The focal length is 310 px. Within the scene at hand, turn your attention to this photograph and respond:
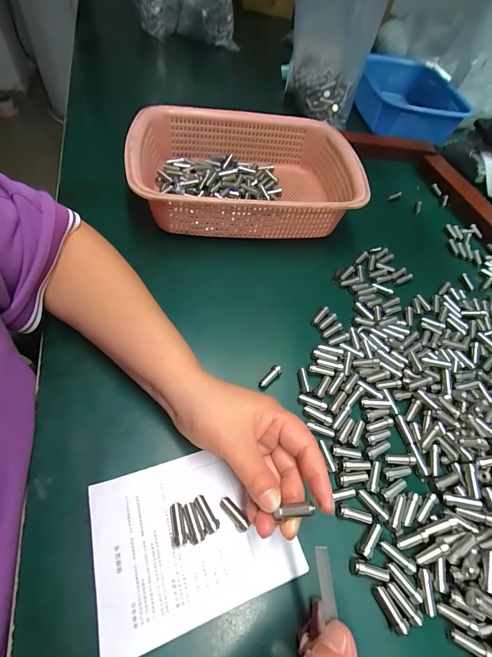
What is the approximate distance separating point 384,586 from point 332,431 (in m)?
0.112

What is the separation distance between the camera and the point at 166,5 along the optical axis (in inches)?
30.69

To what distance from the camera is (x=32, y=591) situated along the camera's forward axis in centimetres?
20.0

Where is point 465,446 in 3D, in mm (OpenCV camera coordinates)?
(199, 107, 280)

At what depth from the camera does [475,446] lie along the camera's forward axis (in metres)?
0.277

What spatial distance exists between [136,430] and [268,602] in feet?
0.519

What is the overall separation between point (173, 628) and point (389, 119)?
0.843 meters

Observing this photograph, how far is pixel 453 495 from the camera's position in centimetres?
26.4

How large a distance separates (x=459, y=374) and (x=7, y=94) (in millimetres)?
2790

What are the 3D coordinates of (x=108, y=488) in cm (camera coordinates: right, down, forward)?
(-10.3, 12.0, 23.2)

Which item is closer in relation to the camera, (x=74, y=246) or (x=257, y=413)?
(x=257, y=413)

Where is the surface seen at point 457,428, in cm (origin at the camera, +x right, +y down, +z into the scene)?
(20.0, 9.4, 29.2)

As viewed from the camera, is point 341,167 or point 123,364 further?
point 341,167

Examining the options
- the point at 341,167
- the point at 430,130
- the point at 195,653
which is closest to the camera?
the point at 195,653

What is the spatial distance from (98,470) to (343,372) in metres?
0.238

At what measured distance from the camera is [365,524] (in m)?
0.250

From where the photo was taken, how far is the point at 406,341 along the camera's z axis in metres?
0.354

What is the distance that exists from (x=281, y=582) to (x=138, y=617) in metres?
0.097

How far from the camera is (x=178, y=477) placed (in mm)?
248

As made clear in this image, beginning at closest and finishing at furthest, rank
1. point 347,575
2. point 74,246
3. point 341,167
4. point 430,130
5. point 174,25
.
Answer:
point 347,575
point 74,246
point 341,167
point 430,130
point 174,25

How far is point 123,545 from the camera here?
0.218 meters

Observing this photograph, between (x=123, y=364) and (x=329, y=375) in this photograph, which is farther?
(x=329, y=375)

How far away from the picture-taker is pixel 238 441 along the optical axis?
21.4cm
